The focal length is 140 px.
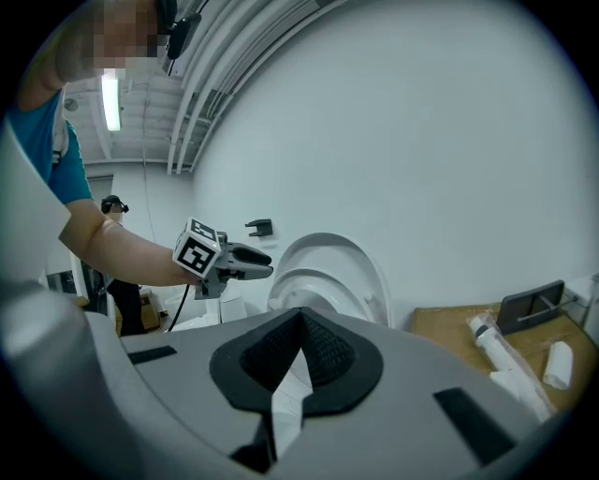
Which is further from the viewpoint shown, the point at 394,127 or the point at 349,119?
the point at 349,119

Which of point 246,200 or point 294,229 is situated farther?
point 246,200

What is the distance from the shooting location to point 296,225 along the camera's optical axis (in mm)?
741

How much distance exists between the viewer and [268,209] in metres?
0.876

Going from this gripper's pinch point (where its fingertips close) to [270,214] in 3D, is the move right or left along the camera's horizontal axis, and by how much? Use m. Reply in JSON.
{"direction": "left", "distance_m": 0.187}

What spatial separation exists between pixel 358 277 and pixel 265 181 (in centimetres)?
80.9

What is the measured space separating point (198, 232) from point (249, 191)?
0.884 metres

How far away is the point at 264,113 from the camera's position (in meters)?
0.822

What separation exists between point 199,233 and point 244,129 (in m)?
1.245

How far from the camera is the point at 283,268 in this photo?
0.451m

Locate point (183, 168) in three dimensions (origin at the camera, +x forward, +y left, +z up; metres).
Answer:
(2.048, 2.193, 1.314)

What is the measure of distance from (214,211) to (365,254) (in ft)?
5.643

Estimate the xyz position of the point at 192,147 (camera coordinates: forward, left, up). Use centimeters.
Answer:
(178.4, 181.6, 151.8)

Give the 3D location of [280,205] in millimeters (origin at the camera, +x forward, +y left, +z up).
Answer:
(802, 119, 189)

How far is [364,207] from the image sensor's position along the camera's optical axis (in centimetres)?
51.2

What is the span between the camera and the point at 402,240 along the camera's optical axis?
1.423 ft

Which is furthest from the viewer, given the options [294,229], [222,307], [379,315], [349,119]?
[222,307]

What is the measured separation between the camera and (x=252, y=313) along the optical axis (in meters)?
1.191

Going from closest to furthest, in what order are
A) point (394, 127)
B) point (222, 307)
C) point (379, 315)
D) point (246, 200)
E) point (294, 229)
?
point (379, 315) → point (394, 127) → point (294, 229) → point (222, 307) → point (246, 200)

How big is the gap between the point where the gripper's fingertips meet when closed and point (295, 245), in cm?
32.3

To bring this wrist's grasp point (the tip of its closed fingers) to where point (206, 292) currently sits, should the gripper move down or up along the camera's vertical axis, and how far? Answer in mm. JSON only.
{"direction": "down", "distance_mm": 57}

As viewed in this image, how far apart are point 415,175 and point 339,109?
0.454 m

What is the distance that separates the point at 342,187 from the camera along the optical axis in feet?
1.837

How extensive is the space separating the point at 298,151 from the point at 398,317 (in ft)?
2.933

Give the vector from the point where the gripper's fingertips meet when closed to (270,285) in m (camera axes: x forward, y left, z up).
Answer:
(0.849, 0.210, -0.278)

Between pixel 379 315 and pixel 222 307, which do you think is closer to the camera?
pixel 379 315

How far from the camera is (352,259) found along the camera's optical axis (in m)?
0.337
